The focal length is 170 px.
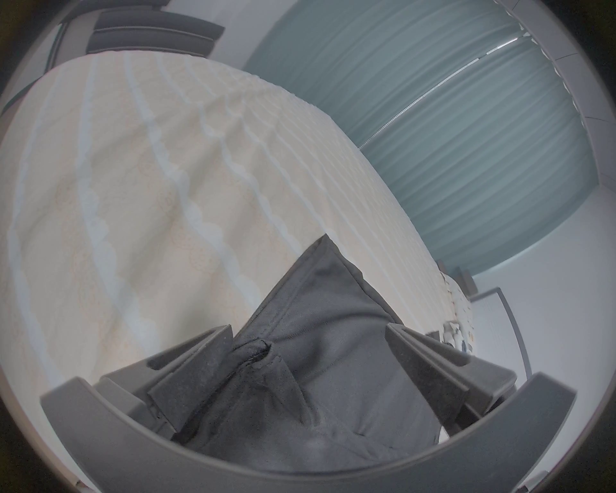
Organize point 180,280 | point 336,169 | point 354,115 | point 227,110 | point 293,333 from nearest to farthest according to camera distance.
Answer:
point 180,280, point 293,333, point 227,110, point 336,169, point 354,115

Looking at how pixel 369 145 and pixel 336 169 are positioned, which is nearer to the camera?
pixel 336 169

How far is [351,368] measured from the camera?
0.153 meters

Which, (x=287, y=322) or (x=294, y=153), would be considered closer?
(x=287, y=322)

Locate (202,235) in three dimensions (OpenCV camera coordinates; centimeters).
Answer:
(-8.4, -1.0, 11.9)

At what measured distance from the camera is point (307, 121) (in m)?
0.504

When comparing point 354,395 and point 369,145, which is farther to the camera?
point 369,145

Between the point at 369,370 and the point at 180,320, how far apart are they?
205 millimetres

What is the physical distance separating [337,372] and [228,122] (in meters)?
0.358

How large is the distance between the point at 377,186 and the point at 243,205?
70.7cm

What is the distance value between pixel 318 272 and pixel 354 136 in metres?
1.480

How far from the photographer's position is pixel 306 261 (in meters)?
0.183

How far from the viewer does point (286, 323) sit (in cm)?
13.2

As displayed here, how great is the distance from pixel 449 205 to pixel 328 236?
5.069 ft

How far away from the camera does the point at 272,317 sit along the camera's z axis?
0.417ft

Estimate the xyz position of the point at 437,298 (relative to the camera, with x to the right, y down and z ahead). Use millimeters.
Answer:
(597, 235, 625)

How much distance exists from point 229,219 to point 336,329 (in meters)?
0.153

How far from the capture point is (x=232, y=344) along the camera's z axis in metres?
0.093

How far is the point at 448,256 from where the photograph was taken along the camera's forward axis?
1376 millimetres

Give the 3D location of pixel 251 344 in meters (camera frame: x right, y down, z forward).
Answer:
(-0.040, 0.070, 0.106)

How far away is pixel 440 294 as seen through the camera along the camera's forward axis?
732 millimetres

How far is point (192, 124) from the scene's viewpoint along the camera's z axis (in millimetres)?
154

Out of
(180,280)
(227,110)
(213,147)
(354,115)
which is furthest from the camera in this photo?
(354,115)
